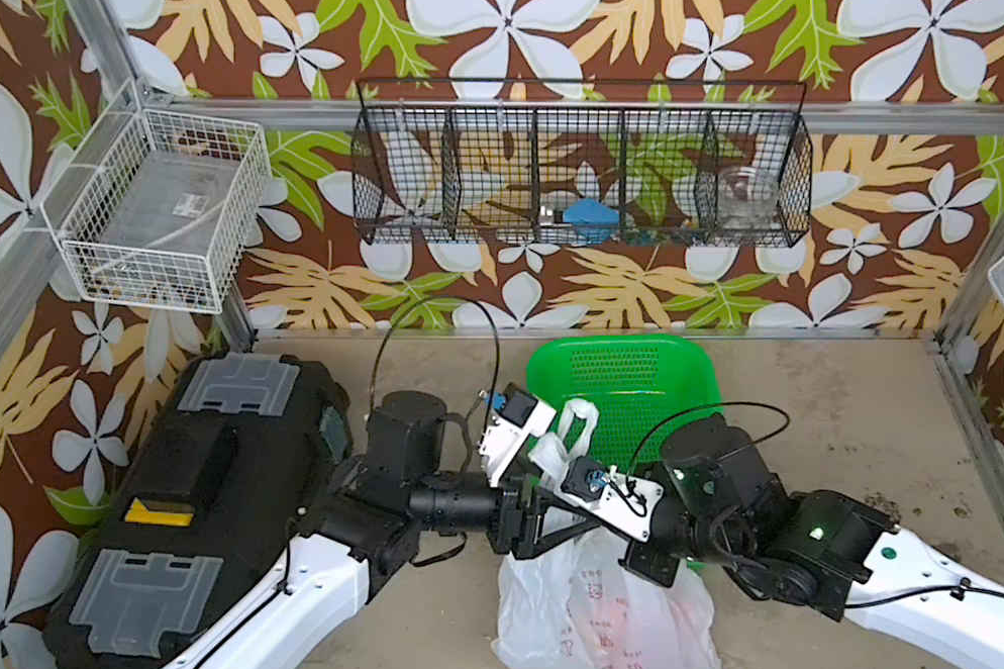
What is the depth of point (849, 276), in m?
1.187
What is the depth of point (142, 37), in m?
0.891
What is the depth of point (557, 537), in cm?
68.0
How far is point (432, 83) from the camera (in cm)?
93.7
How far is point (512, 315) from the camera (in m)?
1.258
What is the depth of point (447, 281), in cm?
118.9
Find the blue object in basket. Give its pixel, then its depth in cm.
(592, 218), 96.8 cm
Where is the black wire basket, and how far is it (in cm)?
(511, 163), 100.1 cm
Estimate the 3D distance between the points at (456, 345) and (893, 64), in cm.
73.6
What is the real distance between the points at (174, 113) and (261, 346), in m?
0.408
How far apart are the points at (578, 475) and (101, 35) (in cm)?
77.3
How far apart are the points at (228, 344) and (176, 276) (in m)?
0.479
